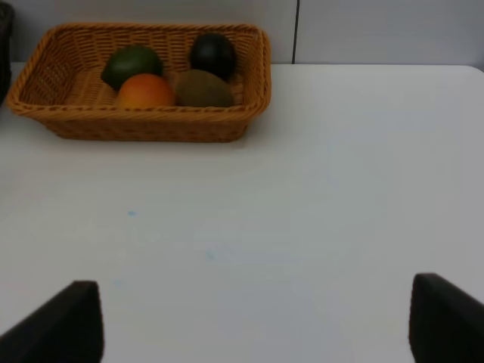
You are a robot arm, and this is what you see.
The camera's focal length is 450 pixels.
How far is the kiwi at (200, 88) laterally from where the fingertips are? It comes to 5.0 cm left.
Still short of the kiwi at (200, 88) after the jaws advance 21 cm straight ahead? Yes.
